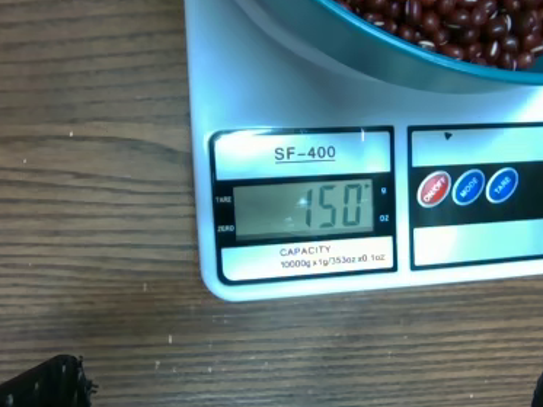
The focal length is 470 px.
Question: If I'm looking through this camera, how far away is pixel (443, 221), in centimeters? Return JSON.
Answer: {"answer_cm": 18}

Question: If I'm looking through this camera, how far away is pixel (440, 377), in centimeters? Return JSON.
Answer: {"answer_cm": 19}

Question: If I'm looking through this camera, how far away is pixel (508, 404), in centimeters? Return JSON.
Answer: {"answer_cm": 19}

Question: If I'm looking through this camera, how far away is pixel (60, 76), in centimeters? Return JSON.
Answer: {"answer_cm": 19}

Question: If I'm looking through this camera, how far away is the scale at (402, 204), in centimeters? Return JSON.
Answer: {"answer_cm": 18}

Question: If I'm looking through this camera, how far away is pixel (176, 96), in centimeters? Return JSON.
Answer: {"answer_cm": 19}

